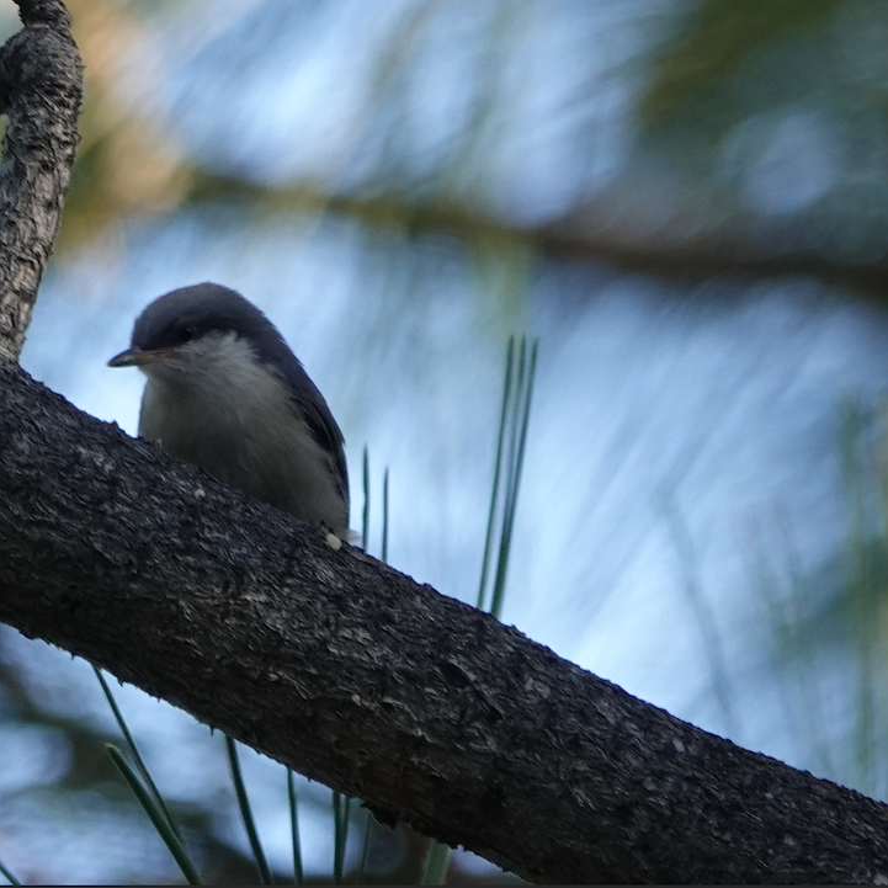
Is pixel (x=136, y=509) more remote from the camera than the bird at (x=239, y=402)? No
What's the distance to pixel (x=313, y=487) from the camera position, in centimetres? Somewhere near 54.0 cm.
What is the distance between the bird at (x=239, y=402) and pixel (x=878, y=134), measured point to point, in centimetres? It comes to 17.5 cm.
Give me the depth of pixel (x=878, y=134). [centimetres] It's about 44.2 cm away.
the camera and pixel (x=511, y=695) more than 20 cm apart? Yes
